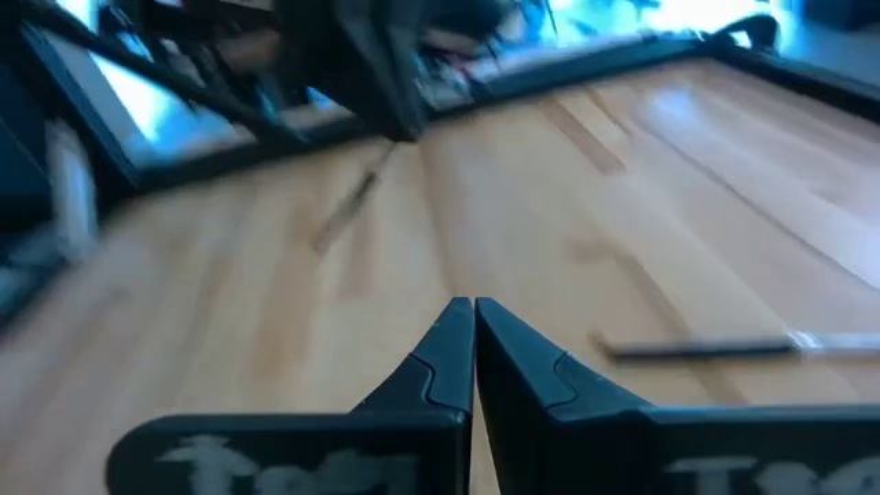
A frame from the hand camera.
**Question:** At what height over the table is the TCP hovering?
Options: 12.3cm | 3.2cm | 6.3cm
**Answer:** 12.3cm

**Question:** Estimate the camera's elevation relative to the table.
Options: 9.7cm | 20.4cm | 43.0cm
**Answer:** 20.4cm

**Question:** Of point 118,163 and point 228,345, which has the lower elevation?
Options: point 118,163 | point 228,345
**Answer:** point 228,345

